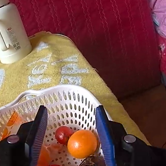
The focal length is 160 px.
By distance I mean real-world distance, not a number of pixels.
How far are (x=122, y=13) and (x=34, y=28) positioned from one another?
1.973ft

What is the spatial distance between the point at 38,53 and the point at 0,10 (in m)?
0.187

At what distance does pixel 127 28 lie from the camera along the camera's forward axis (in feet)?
3.328

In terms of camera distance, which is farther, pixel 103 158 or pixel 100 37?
pixel 100 37

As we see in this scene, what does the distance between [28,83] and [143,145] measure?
0.332 meters

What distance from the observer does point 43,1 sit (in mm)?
865

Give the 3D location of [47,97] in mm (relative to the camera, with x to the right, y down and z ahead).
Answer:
(-51, 22, 220)

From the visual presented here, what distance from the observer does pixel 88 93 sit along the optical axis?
0.647ft

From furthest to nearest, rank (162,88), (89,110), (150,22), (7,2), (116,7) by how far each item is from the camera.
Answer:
(162,88) → (150,22) → (116,7) → (7,2) → (89,110)

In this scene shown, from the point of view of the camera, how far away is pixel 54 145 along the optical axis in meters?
0.222

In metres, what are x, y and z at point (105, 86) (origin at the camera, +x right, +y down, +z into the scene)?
(0.046, 0.007, 0.321)

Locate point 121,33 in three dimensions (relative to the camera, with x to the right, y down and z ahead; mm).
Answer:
(276, -343, 1019)

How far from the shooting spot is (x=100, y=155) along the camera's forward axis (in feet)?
0.604

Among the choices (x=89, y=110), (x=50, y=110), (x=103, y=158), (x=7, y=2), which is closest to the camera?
(x=103, y=158)

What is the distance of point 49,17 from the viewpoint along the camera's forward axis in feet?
2.987

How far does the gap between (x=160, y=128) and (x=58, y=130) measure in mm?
937

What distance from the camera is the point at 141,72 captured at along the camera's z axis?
3.803ft

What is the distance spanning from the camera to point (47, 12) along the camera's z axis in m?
0.896

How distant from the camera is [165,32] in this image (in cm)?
102.8

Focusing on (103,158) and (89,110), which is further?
(89,110)

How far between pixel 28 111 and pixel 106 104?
138 mm

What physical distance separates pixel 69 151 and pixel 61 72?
0.710 feet

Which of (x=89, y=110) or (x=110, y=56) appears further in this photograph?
(x=110, y=56)
